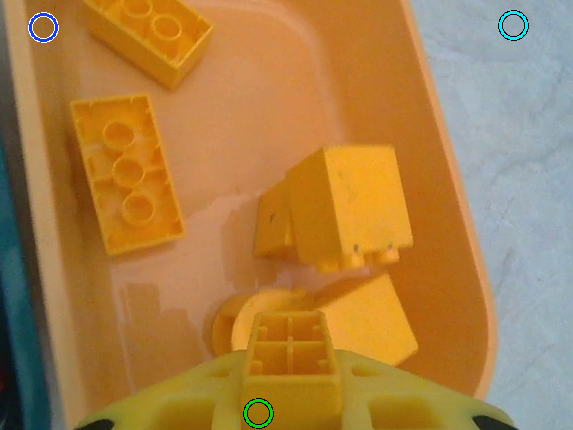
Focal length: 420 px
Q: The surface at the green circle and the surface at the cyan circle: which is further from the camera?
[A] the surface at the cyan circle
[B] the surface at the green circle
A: A
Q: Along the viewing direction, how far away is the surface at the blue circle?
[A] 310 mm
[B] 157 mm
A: B
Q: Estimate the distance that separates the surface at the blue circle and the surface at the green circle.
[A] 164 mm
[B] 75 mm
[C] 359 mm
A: A
